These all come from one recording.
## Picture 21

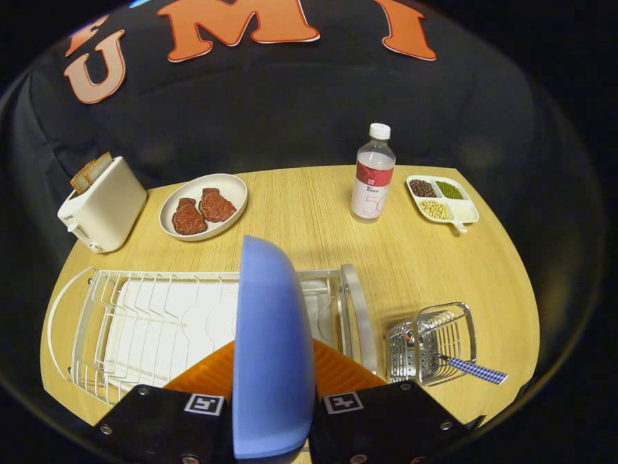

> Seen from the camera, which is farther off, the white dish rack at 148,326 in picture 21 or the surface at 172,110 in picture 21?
the surface at 172,110 in picture 21
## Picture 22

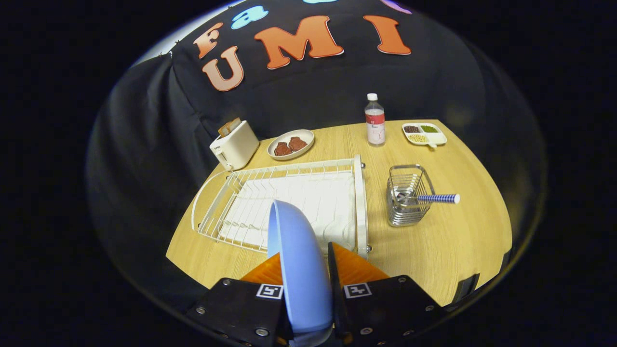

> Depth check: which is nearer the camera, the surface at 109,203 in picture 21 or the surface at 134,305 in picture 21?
the surface at 134,305 in picture 21
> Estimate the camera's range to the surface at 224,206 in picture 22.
approx. 44.7 cm
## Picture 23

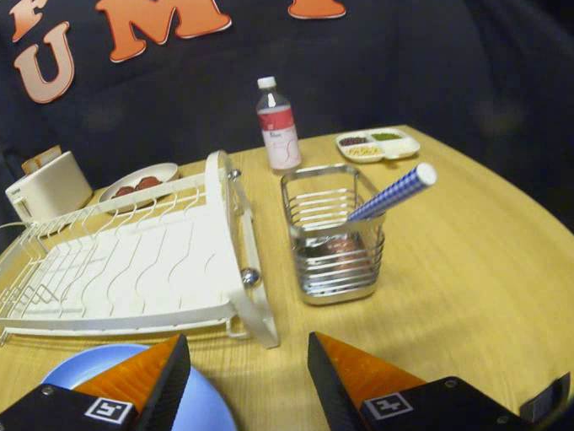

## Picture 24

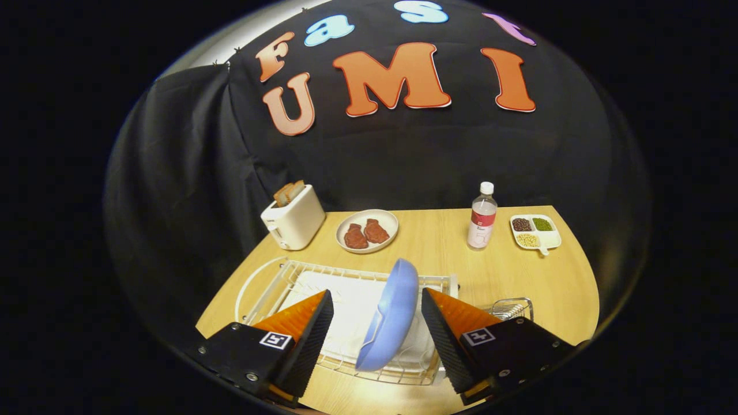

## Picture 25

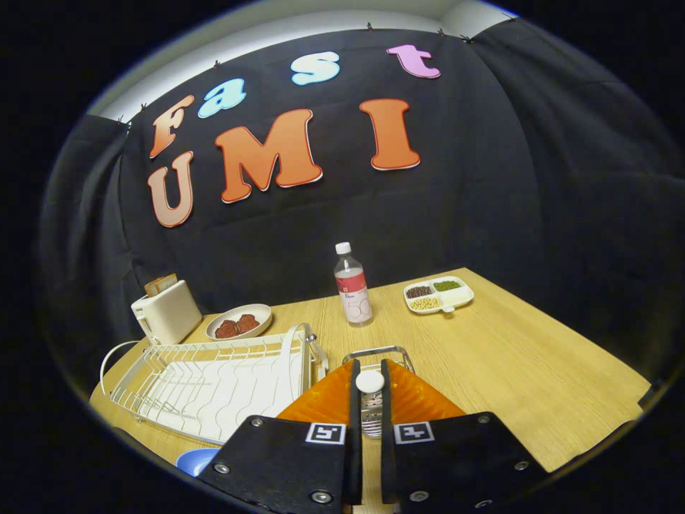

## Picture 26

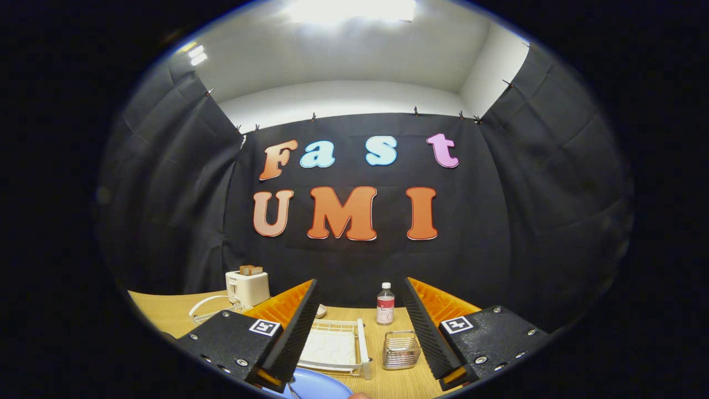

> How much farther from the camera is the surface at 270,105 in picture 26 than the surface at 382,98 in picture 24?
91.5 cm
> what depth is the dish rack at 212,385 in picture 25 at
approx. 29.8 cm
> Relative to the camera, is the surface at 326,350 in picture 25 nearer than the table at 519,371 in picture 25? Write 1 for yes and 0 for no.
0
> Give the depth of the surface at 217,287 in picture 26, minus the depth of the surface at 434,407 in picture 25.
64.8 cm
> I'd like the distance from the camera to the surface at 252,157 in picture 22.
approx. 64.0 cm
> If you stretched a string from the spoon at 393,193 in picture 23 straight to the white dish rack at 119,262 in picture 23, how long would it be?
approx. 34.0 cm
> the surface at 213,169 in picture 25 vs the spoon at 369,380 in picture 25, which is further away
the surface at 213,169 in picture 25
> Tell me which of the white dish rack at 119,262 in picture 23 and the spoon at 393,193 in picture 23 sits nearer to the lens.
the spoon
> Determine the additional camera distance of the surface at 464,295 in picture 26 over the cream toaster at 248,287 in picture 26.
approx. 17.9 cm
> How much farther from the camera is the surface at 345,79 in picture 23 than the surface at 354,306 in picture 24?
27.7 cm
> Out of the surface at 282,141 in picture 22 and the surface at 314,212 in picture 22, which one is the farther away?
the surface at 282,141 in picture 22
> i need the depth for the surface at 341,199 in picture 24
approx. 82.7 cm
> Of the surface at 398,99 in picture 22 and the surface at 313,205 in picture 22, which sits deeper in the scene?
the surface at 398,99 in picture 22
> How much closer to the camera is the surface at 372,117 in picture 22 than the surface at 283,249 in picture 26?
49.6 cm
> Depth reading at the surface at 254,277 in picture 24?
approx. 47.6 cm
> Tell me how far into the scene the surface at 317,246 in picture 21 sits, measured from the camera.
approx. 35.7 cm
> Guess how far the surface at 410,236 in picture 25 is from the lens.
approx. 69.3 cm
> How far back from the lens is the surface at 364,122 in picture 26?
approx. 108.2 cm
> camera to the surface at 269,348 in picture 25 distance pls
approx. 41.8 cm
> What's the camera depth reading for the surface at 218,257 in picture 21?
approx. 34.5 cm
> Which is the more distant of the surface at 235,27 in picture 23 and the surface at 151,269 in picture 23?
the surface at 235,27 in picture 23
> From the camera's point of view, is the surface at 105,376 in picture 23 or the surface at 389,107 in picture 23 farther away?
the surface at 389,107 in picture 23
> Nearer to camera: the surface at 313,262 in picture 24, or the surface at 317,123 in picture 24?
the surface at 313,262 in picture 24
